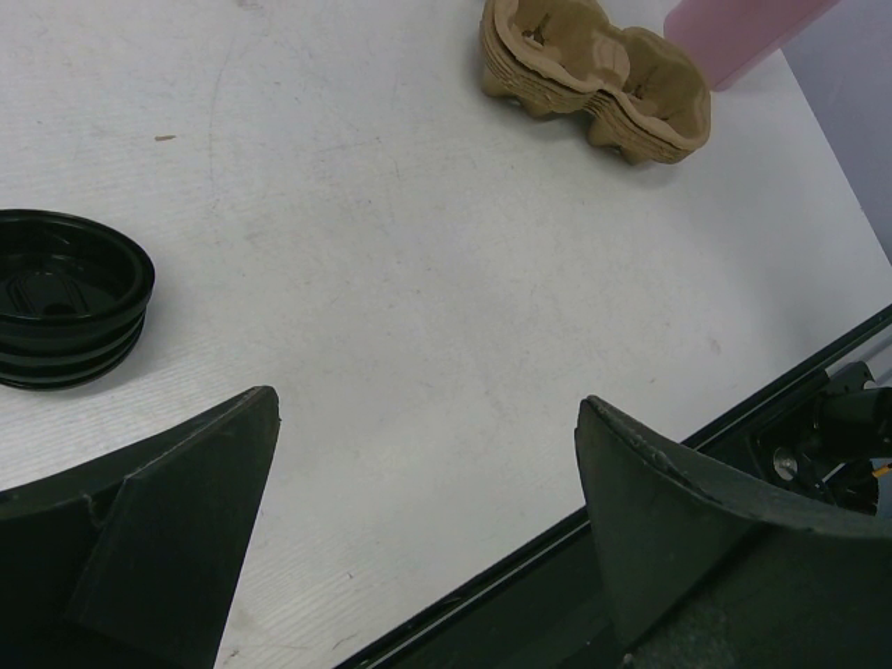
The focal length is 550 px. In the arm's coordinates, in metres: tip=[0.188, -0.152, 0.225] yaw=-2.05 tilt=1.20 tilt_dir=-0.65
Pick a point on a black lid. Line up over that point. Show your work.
Black lid: pixel (75, 279)
Spot straight below the gripper: (301, 454)
Gap right in the picture ≈ -0.131 m
Gap up in the picture ≈ 0.084 m
Picture right, in the arm's axes = (cos(yaw), sin(yaw)) = (cos(-2.05), sin(-2.05)) = (-0.461, -0.887)
Picture up, in the arm's axes = (-sin(yaw), cos(yaw)) = (0.887, -0.461)
Move = gap right × picture right + gap up × picture up = -0.131 × (-0.461, -0.887) + 0.084 × (0.887, -0.461) = (0.135, 0.077) m
Goal = tip + move = (0.188, -0.152) + (0.135, 0.077) = (0.323, -0.075) m
Length of the move = √(0.135² + 0.077²) = 0.155 m
Lined up to begin with (within 0.02 m)? 0.155 ≥ 0.02, so no
